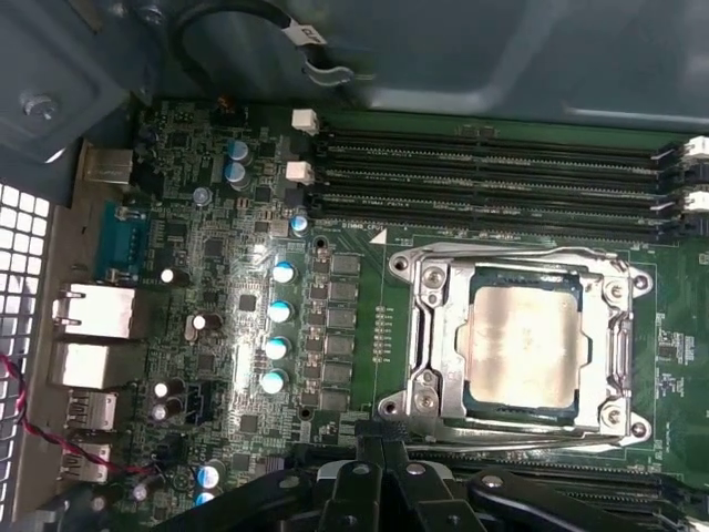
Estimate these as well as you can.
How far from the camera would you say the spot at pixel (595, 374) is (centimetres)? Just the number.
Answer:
16.3
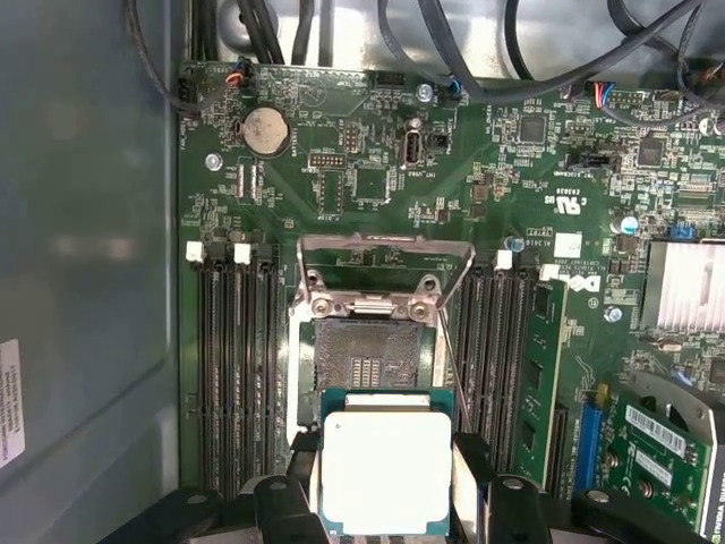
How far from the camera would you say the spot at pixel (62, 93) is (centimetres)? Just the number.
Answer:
12.4
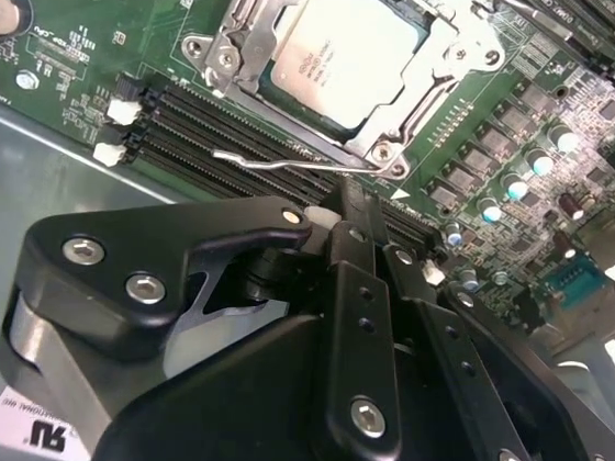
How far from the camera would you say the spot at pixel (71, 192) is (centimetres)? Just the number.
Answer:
18.5
